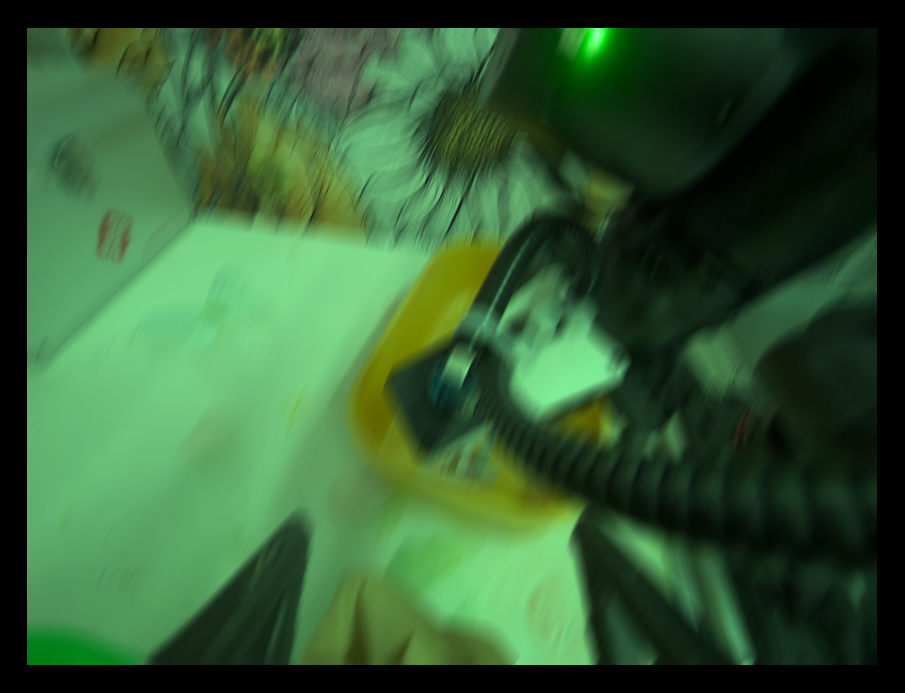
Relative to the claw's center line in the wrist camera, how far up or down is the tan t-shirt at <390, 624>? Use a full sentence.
Looking through the wrist camera, the vertical separation between the gripper's forward line and the tan t-shirt at <390, 624> is 32 mm down.
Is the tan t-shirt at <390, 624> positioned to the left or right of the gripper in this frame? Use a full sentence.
In the photo, the tan t-shirt at <390, 624> is found to the left of the gripper.
